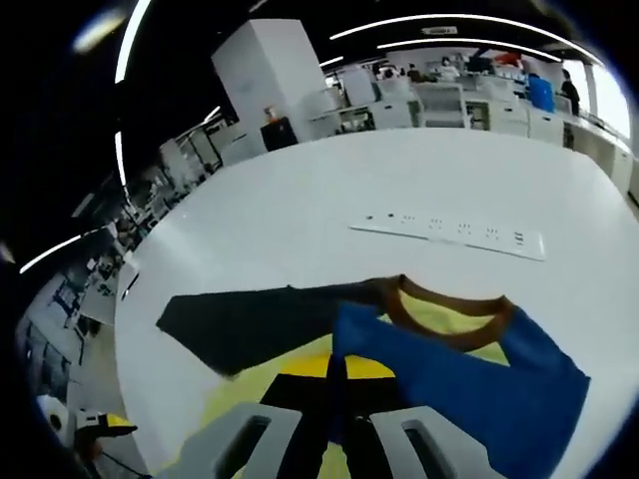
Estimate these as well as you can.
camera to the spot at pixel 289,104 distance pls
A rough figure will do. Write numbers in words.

two hundred two centimetres

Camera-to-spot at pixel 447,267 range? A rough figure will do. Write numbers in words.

twenty-two centimetres

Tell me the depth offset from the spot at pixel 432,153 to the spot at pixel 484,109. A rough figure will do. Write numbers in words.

seventy-four centimetres

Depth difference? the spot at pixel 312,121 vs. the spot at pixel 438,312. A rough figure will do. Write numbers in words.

two hundred thirteen centimetres

